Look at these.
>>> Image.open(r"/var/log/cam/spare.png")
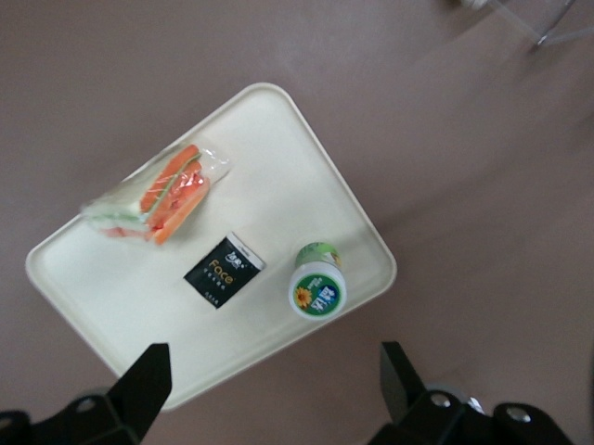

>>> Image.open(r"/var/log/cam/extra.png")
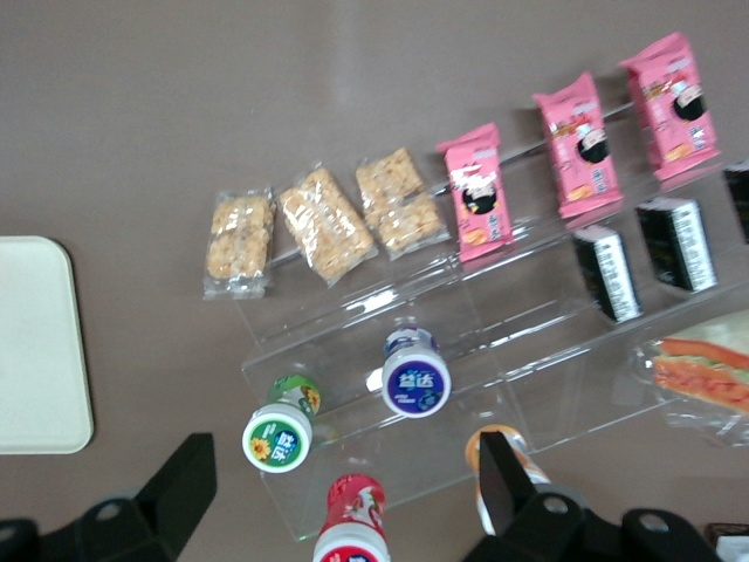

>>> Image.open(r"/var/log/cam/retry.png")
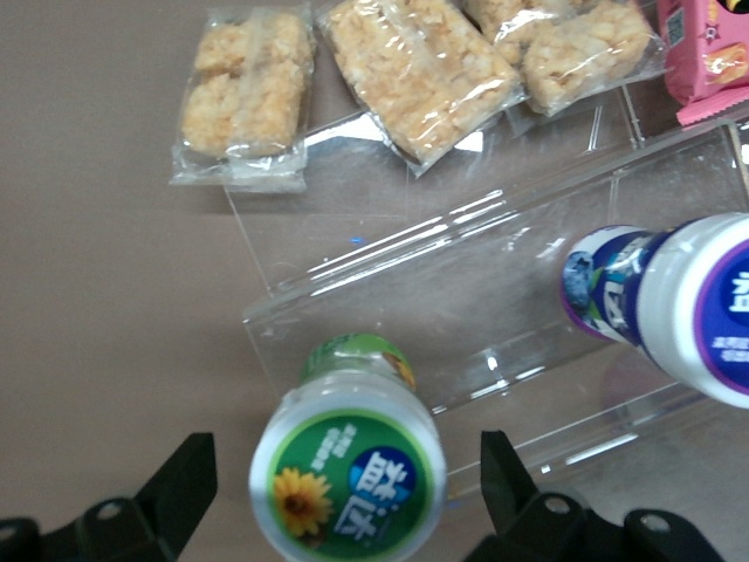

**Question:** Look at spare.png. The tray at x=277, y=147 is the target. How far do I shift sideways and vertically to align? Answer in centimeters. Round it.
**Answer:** Left 2 cm / up 10 cm

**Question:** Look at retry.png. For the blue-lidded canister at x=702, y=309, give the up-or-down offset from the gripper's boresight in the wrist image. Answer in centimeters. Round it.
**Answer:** Up 5 cm

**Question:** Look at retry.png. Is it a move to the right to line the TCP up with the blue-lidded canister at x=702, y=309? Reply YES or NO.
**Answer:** YES

